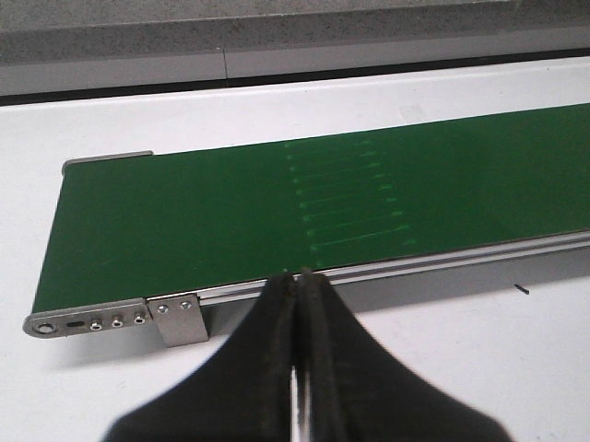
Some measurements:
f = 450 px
1. What distance is pixel <268, 295> from the camera at?
(a) 4.1 inches
(b) 8.0 inches
a
2. Depth of pixel <106, 222> from the viewer?
(a) 27.1 inches
(b) 14.2 inches
b
3. what depth is pixel <456, 36> at
(a) 66.9 inches
(b) 40.0 inches
(c) 23.9 inches
c
